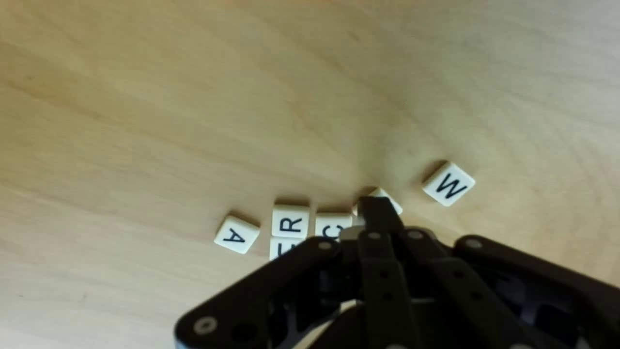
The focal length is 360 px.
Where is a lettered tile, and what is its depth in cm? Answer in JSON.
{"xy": [451, 182], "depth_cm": 16.9}
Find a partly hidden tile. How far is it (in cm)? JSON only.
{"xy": [276, 245], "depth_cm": 18.8}
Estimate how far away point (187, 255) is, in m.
0.197
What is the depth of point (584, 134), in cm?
16.3
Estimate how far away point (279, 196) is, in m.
0.177
